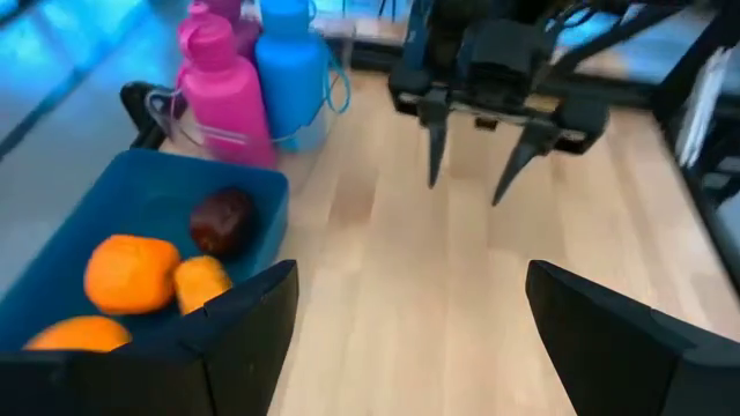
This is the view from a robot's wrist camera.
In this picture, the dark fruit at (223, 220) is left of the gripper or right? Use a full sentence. From the hand's current position, the dark fruit at (223, 220) is to the left.
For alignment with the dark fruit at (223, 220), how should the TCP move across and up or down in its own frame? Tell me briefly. It's 160 millimeters to the left and 79 millimeters down.
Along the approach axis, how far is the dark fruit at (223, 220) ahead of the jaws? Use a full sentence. The dark fruit at (223, 220) lies ahead of the gripper tips, along the gripper axis, by 250 millimeters.
